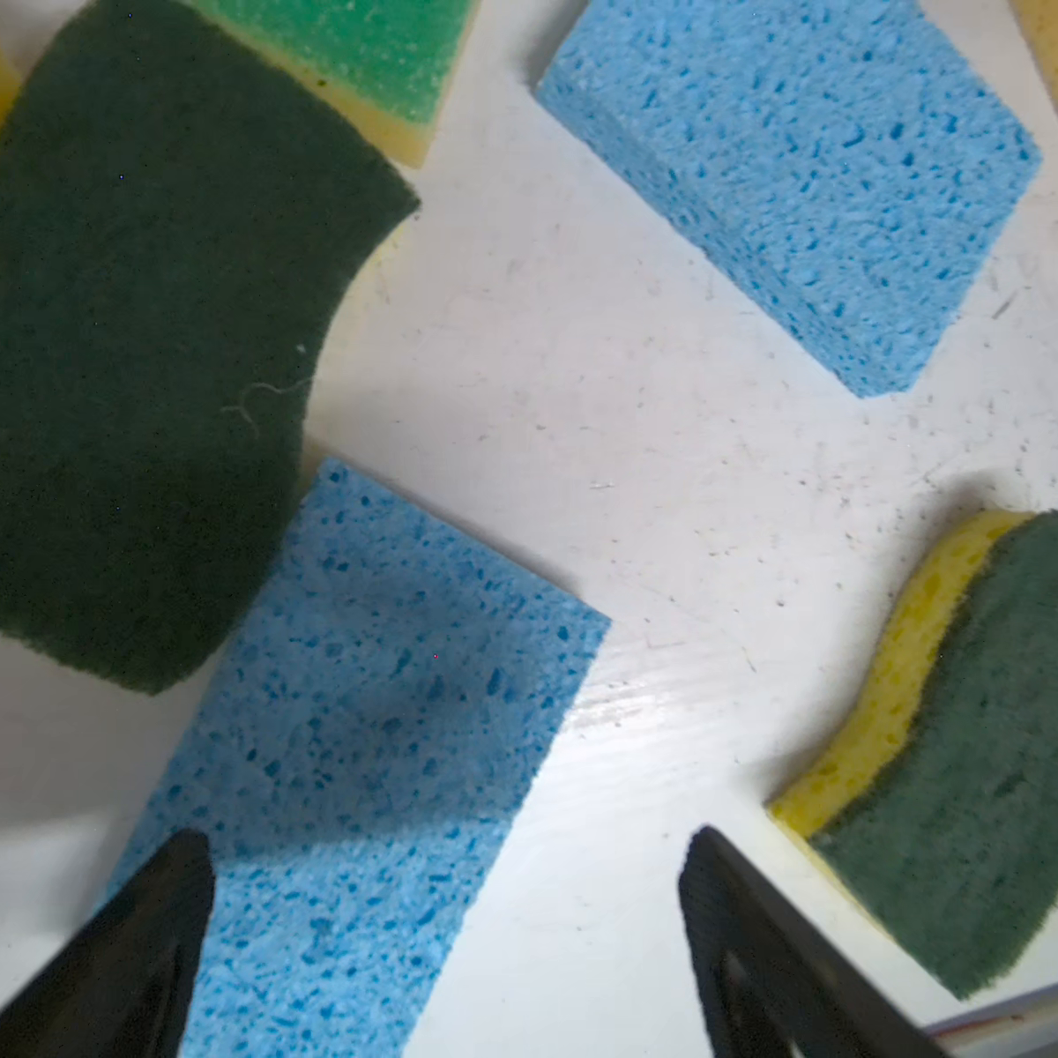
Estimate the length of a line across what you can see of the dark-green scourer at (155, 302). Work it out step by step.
Real size ≈ 10.9 cm
Opposite edges: (5, 633), (264, 63)
Apparent size = √((264 − 5)² + (633 − 63)²) = 626 px
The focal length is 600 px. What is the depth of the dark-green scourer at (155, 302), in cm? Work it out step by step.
Distance from the camera = focal length × real size / apparent size = 600 × 10.9 / 626 = 10.4 cm
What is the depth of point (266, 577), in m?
0.12
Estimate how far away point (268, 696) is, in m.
0.12
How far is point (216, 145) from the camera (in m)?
0.11
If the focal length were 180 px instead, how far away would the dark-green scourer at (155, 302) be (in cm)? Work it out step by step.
Distance from the camera = focal length × real size / apparent size = 180 × 10.9 / 626 = 3.1 cm
